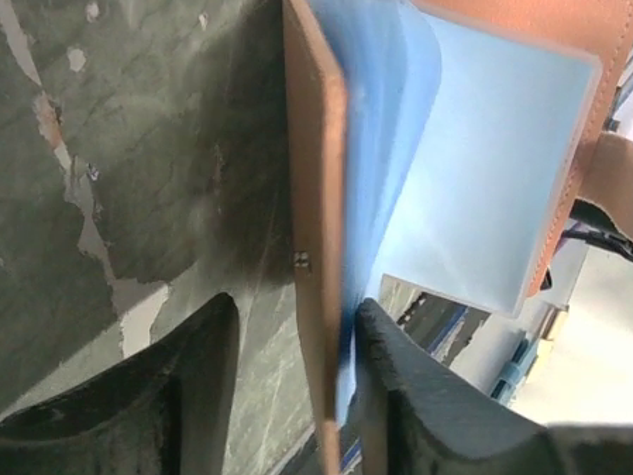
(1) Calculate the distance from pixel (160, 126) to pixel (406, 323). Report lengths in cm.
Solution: approximately 22.2 cm
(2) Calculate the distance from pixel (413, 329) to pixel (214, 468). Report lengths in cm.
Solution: approximately 22.7 cm
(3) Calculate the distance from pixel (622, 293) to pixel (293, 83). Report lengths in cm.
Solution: approximately 106.5 cm
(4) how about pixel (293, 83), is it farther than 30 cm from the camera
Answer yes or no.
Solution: no
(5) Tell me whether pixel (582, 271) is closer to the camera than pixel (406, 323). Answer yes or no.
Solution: no
